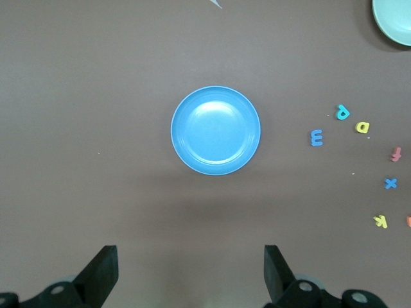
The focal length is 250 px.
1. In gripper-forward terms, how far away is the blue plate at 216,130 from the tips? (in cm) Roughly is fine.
41 centimetres.
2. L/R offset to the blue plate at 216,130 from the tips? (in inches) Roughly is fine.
Right: 1 inch.
